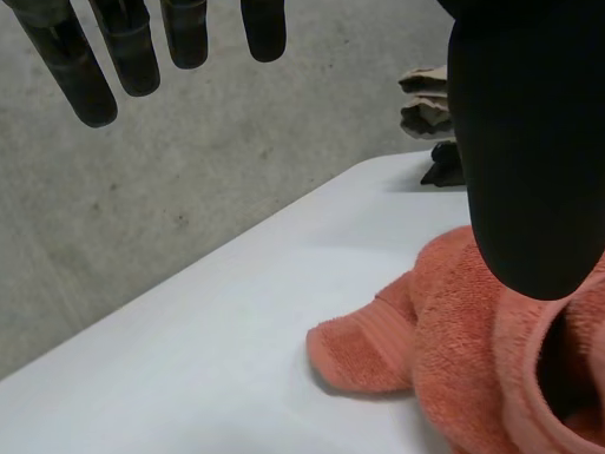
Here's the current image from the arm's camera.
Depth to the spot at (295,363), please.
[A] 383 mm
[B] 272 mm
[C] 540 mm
[A] 383 mm
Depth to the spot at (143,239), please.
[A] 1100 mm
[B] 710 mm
[B] 710 mm
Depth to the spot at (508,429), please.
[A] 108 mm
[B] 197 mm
[B] 197 mm
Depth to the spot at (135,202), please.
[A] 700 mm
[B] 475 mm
[A] 700 mm
